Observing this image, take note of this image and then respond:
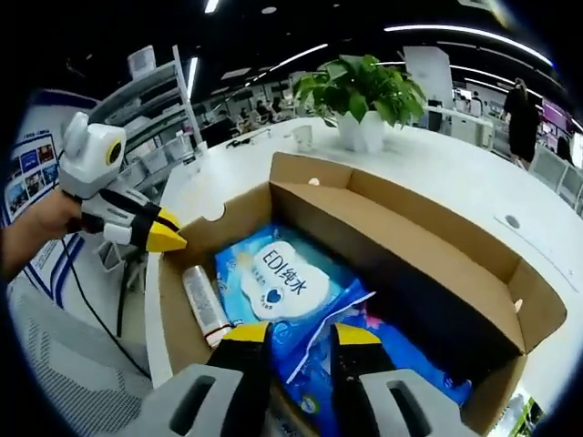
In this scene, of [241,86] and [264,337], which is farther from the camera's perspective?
[241,86]

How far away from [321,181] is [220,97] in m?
6.41

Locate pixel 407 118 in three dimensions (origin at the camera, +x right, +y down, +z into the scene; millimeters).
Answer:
(305, -328, 414)

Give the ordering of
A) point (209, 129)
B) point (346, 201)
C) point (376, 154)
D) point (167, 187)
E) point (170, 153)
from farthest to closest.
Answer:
point (209, 129)
point (170, 153)
point (167, 187)
point (376, 154)
point (346, 201)

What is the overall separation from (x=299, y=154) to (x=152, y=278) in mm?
531

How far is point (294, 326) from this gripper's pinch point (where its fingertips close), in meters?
0.03

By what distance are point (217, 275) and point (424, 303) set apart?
21.3cm

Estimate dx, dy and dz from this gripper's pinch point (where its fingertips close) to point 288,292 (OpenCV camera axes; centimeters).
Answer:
(-2.2, -0.3, 3.8)

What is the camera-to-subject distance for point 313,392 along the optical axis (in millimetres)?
85

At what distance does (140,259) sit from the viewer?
55.02 inches

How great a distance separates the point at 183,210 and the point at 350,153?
49.4 centimetres

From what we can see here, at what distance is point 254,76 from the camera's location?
14.435ft

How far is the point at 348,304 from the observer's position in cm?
12.7

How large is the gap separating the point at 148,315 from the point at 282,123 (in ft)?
5.08

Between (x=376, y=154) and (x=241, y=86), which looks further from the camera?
(x=241, y=86)

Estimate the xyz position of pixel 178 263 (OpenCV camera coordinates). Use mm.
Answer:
(-142, 35, 192)

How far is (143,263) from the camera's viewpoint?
135.1cm

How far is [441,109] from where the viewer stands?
2034 millimetres

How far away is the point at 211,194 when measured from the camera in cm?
47.9

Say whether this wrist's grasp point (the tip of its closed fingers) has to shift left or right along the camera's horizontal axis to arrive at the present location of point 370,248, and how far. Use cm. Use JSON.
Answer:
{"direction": "right", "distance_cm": 3.7}

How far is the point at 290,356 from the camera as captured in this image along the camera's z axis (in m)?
0.11

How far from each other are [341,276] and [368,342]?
0.08 metres

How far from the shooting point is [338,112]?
434 millimetres

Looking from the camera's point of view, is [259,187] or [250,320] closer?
[250,320]

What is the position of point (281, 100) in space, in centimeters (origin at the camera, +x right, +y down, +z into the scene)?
(-56.4, -390.3, 463.3)

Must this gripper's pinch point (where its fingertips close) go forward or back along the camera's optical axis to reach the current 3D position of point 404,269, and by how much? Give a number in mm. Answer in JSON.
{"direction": "back", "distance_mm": 21}

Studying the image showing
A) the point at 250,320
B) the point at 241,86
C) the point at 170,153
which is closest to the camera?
the point at 250,320
